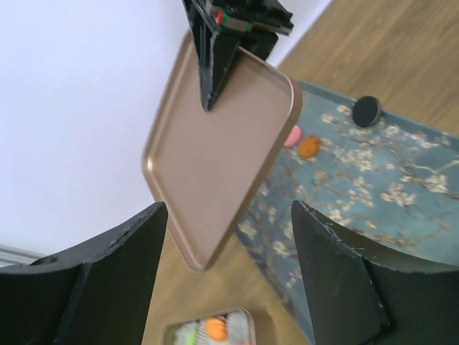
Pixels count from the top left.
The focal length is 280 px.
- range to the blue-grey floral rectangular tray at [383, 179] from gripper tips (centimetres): 31
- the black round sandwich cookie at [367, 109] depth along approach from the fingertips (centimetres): 26
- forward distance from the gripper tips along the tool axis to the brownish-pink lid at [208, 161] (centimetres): 10
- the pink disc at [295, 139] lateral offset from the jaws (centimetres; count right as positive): 12
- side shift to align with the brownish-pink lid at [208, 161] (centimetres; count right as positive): -2
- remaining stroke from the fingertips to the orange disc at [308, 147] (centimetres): 26
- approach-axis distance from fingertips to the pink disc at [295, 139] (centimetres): 30
